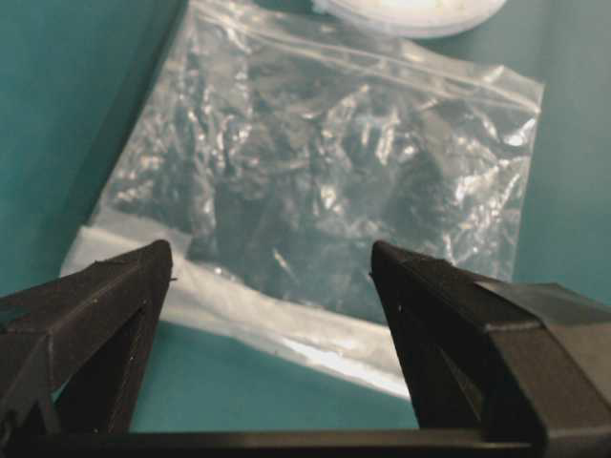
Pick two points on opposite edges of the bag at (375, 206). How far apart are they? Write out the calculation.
True size ~ 23.9 cm
Edges: (135, 127), (514, 252)
Size in the image = sqrt((514 - 135)**2 + (252 - 127)**2) = 399 px
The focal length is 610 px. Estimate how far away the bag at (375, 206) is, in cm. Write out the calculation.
Distance from the camera = focal length * true size / size in the image = 610 * 23.9 / 399 = 36.5 cm
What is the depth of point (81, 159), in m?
0.357
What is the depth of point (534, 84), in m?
0.412
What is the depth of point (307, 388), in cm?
32.0
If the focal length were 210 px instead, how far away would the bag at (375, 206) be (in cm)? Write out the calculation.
Distance from the camera = focal length * true size / size in the image = 210 * 23.9 / 399 = 12.6 cm
